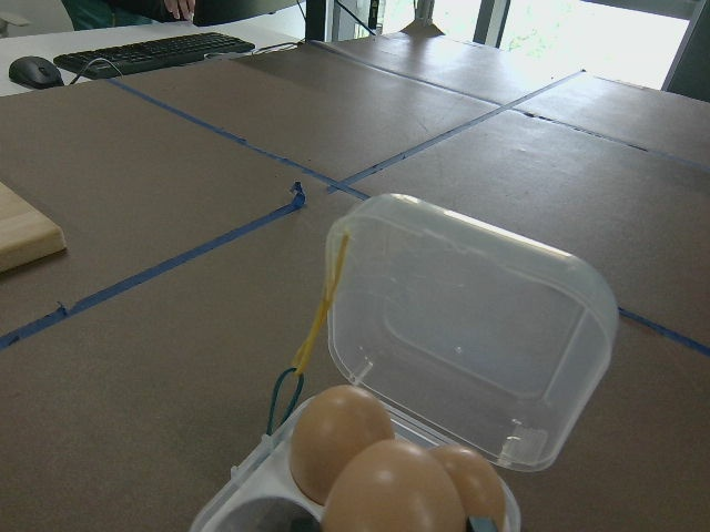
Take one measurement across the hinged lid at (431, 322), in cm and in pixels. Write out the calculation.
Physical span ≈ 10.0 cm
Edge pixels: (325, 283), (598, 383)
Apparent span = √((598 - 325)² + (383 - 283)²) = 291 px
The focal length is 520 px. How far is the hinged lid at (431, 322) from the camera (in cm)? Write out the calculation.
Depth = focal length · physical span / apparent span = 520 · 10.0 / 291 = 17.9 cm
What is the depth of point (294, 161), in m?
0.539
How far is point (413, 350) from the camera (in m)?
0.218
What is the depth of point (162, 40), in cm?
119.5
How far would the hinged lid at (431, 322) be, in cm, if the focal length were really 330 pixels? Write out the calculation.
Depth = focal length · physical span / apparent span = 330 · 10.0 / 291 = 11.3 cm
